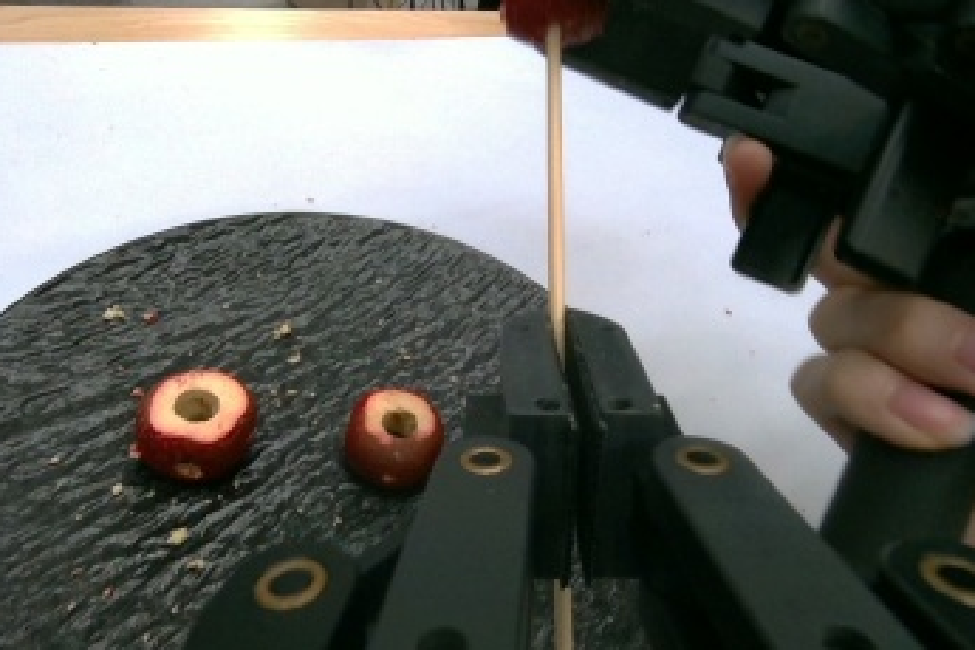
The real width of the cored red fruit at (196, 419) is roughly 3 cm.
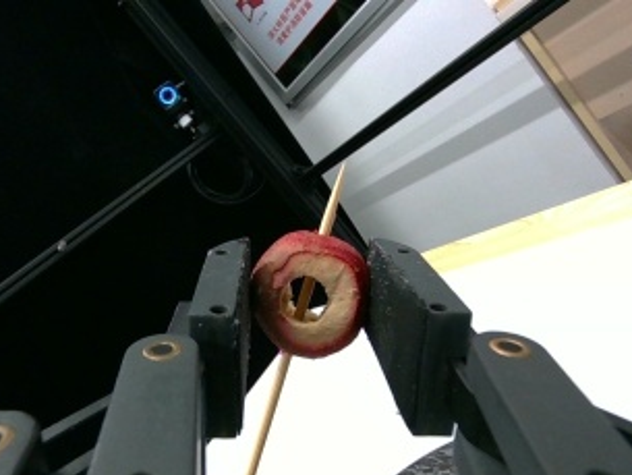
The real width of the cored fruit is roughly 2 cm.
